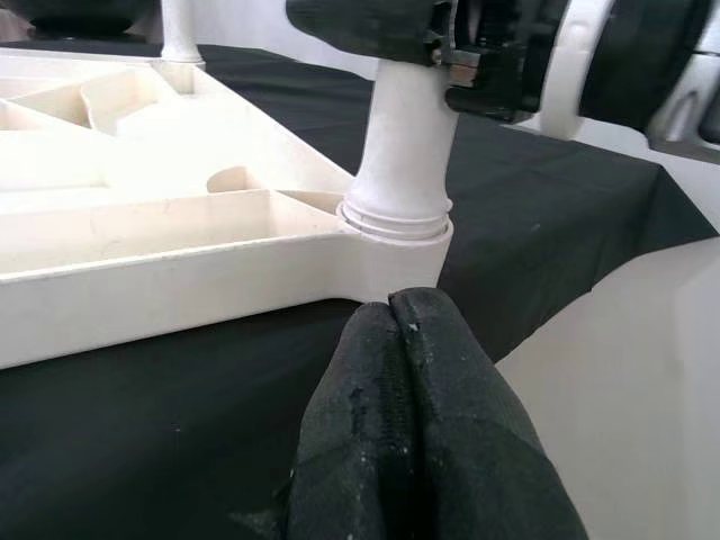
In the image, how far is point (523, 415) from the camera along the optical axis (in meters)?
0.06

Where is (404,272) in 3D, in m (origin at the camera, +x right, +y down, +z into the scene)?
(0.018, 0.002, 0.205)

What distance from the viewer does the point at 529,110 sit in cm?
15.4

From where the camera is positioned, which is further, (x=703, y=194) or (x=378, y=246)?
(x=703, y=194)

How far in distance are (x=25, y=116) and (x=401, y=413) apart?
352mm

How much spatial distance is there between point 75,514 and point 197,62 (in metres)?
0.54

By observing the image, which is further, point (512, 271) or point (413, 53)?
point (512, 271)

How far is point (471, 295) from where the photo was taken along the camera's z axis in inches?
10.76

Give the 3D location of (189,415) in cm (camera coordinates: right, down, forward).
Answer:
(-5.7, 4.8, 14.8)

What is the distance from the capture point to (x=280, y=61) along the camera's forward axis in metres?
0.85

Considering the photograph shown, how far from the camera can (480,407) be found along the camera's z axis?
0.06 meters

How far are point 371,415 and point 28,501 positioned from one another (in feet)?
0.37

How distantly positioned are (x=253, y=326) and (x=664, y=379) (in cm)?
65.1

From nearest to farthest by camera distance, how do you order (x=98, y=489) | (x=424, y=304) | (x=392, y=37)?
(x=424, y=304) < (x=98, y=489) < (x=392, y=37)

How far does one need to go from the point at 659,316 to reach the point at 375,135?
58.2cm

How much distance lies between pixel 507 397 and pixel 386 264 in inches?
5.44

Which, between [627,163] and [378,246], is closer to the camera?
[378,246]

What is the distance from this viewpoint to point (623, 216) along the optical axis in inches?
18.33

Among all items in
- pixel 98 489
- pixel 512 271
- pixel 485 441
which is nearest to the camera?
pixel 485 441

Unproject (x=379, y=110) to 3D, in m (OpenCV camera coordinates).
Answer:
(0.006, -0.063, 0.183)

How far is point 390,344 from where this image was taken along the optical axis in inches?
2.91

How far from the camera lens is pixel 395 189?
193mm

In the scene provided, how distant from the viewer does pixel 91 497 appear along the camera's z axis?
0.417 feet
